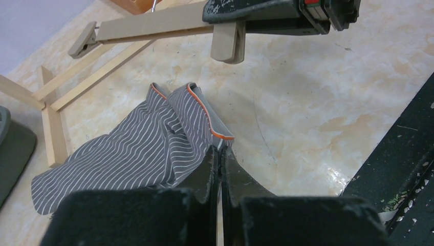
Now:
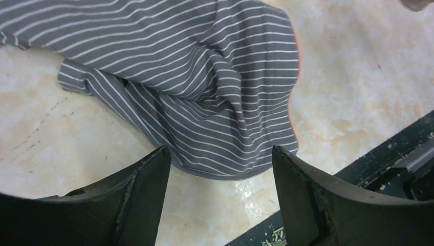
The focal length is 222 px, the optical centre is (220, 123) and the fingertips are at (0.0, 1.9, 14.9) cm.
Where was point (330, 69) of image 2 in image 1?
[293, 88]
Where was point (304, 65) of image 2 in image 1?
[266, 100]
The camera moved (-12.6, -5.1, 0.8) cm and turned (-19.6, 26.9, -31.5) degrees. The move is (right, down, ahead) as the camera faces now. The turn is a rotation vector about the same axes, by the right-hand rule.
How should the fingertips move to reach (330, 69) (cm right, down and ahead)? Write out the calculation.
In image 1: (293, 88)
Lens distortion: small
With the camera's turn undone = (293, 88) rotated by (19.6, -26.9, 31.5) degrees = (221, 28)
Parallax in x = 221 − 330 = -109 px
Pixels from centre = 221 − 220 = 1 px
Depth = (focal length × move right − pixels from centre × move ahead) ÷ parallax = (222 × (-12.6) − 1 × 0.8) ÷ (-109) = (-2797.2 − 0.8) ÷ (-109) = -2798 ÷ (-109) = 25.7 cm
Right of the camera = (x − centre x) × depth ÷ focal length = (330 − 220) × 25.7 ÷ 222 = 12.7 cm
Down from the camera = (y − centre y) × depth ÷ focal length = (69 − 123) × 25.7 ÷ 222 = -6.3 cm
From the fingertips = (right, down, depth) − fingertips = (12.7, -6.3, 25.7) − (0.0, 1.9, 14.9) = (12.7, -8.2, 10.8) cm
Between the fingers? no
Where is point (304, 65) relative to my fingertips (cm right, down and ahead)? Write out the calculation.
In image 1: (266, 100)
Lens distortion: small
With the camera's turn undone = (266, 100) rotated by (19.6, -26.9, 31.5) degrees = (192, 21)
Parallax in x = 192 − 304 = -112 px
Pixels from centre = 192 − 220 = -28 px
Depth = (focal length × move right − pixels from centre × move ahead) ÷ parallax = (222 × (-12.6) − (-28) × 0.8) ÷ (-112) = (-2797.2 − (-22.4)) ÷ (-112) = -2774.8 ÷ (-112) = 24.8 cm
Right of the camera = (x − centre x) × depth ÷ focal length = (304 − 220) × 24.8 ÷ 222 = 9.4 cm
Down from the camera = (y − centre y) × depth ÷ focal length = (65 − 123) × 24.8 ÷ 222 = -6.5 cm
From the fingertips = (right, down, depth) − fingertips = (9.4, -6.5, 24.8) − (0.0, 1.9, 14.9) = (9.4, -8.4, 9.9) cm
Between the fingers? no
